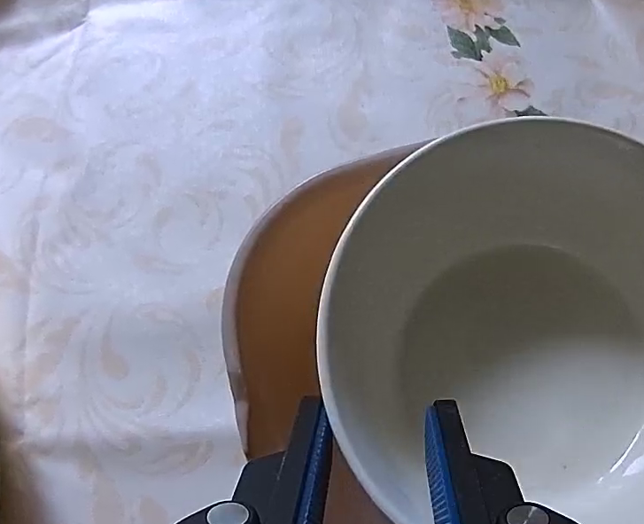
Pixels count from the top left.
Using depth, how far is the white bowl @ [546, 311] from the cloth-covered table @ [169, 160]?
(A) 33.5 centimeters
(B) 62.7 centimeters
(C) 17.9 centimeters

(C)

Depth comparison between the pink handled dish @ [284, 301] and the cloth-covered table @ [169, 160]: which is farther?
(A) the cloth-covered table
(B) the pink handled dish

(A)

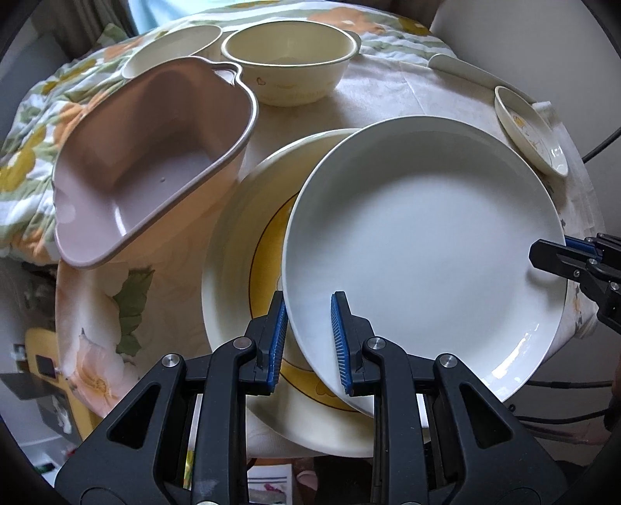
Using depth, how far is the yellow plate @ [241, 311] from the surface at [167, 190]?
(A) 10.7 centimeters
(B) 5.2 centimeters
(C) 2.5 centimeters
(D) 21.9 centimeters

(A)

